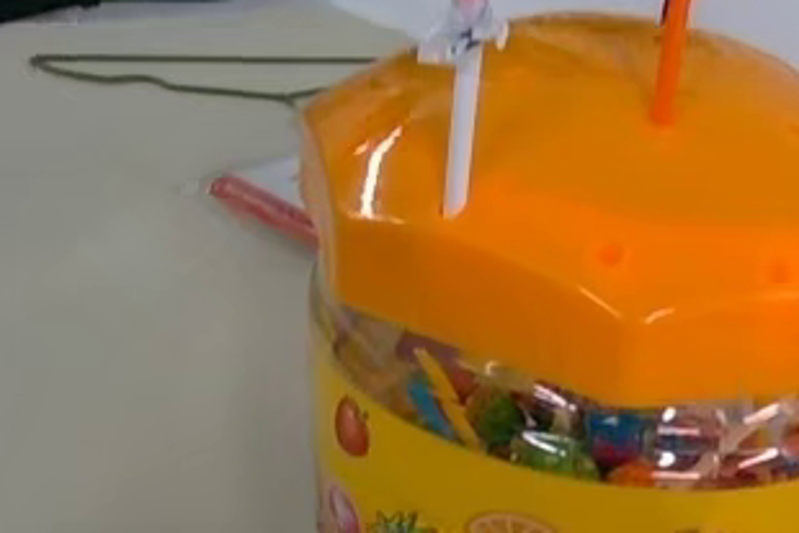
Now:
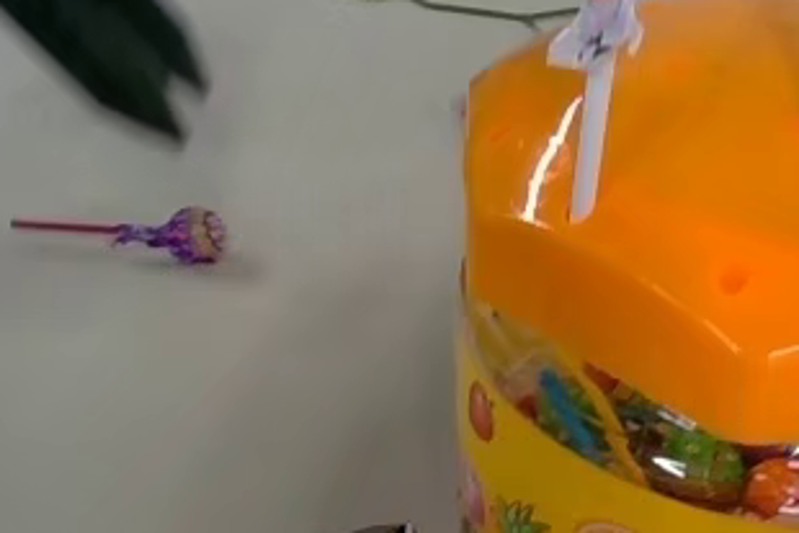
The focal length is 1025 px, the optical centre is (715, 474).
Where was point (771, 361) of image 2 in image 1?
[652, 323]
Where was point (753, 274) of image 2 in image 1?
[628, 246]
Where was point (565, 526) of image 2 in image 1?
[454, 526]
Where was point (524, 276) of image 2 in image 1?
[398, 276]
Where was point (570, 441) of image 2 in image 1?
[455, 436]
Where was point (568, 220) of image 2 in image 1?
[441, 214]
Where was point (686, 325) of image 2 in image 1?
[570, 299]
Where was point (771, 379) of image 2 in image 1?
[655, 341]
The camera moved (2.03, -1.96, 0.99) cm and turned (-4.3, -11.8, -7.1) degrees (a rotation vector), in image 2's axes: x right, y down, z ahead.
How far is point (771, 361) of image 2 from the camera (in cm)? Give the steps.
In image 1: (652, 323)
Lens distortion: small
Without the rotation = (652, 323) rotated by (4.3, 11.8, 7.1) degrees = (889, 248)
Disparity in x = 889 - 771 = 118 px
Pixels from centre = 889 - 715 = 174 px
Depth = (focal length · move right - pixels from centre · move ahead) / disparity = (1025 · 2.03 - 174 · 0.99) / 118 = (2080.75 - 172.26) / 118 = 1908.49 / 118 = 16.2 cm
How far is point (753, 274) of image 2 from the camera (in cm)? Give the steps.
In image 1: (628, 246)
Lens distortion: small
Without the rotation = (628, 246) rotated by (4.3, 11.8, 7.1) degrees = (875, 166)
Disparity in x = 875 - 753 = 122 px
Pixels from centre = 875 - 715 = 160 px
Depth = (focal length · move right - pixels from centre · move ahead) / disparity = (1025 · 2.03 - 160 · 0.99) / 122 = (2080.75 - 158.4) / 122 = 1922.35 / 122 = 15.8 cm
